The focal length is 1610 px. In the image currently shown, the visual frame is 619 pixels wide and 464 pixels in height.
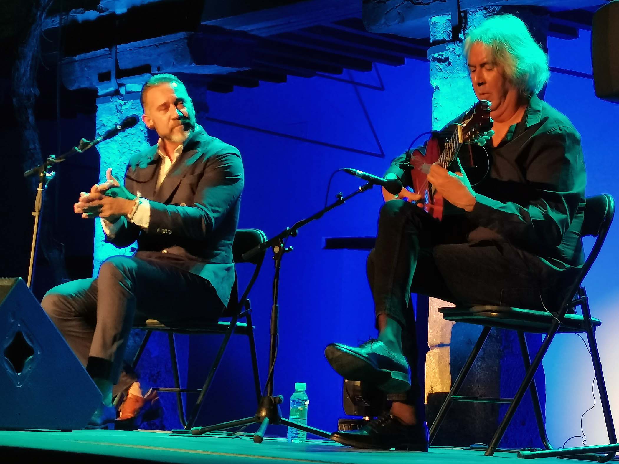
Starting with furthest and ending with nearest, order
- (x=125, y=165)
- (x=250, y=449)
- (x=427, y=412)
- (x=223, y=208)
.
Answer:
(x=125, y=165) → (x=427, y=412) → (x=223, y=208) → (x=250, y=449)

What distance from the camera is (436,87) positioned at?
7.98 m

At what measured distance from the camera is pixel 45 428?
172 inches

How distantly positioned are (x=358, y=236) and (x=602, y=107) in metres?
4.43

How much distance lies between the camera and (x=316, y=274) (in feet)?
45.9

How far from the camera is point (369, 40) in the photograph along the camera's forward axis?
11.6 metres

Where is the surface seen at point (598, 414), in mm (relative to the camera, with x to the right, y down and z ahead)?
(1704, 1081, 9530)

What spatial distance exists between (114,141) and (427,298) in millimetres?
3182

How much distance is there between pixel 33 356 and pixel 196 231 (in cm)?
175

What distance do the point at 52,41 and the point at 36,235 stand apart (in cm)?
464

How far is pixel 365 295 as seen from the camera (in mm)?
13838

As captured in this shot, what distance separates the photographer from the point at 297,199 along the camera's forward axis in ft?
46.1

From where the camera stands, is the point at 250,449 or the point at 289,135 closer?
the point at 250,449

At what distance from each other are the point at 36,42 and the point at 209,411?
3274 mm

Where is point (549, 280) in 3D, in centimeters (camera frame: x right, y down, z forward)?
(69, 14, 465)

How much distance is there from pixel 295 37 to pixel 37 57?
2896 millimetres

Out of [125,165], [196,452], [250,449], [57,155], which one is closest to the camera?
[196,452]

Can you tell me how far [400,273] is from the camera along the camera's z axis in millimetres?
4450

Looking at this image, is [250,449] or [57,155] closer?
[250,449]

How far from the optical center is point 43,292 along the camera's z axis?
13186mm

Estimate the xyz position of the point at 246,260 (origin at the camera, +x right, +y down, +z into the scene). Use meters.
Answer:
(-0.24, 0.11, 6.05)

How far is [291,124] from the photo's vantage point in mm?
14321

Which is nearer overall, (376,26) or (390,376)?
(390,376)
